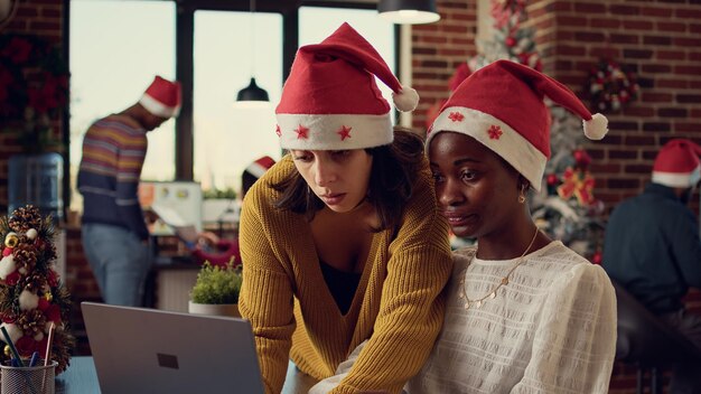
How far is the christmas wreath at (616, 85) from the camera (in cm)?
471.1
